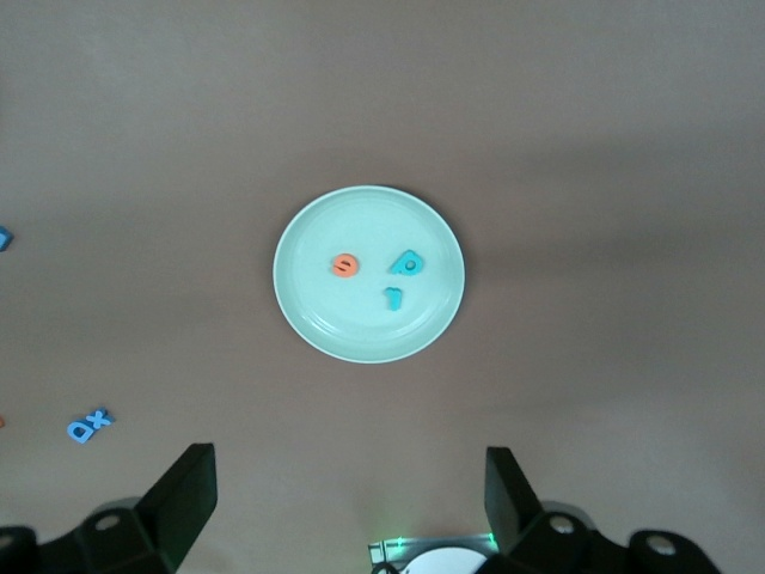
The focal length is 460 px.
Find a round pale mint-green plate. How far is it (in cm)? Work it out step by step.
Position in the image: (314, 327)
Edge pixels: (273, 274), (465, 274)
Size in the image = 465 - 273 = 192 px
True size ≈ 19.9 cm
Depth = focal length · true size / size in the image = 460 · 19.9 / 192 = 47.7 cm
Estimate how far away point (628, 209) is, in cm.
47.0
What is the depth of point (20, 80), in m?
0.432
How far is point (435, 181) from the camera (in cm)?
46.3
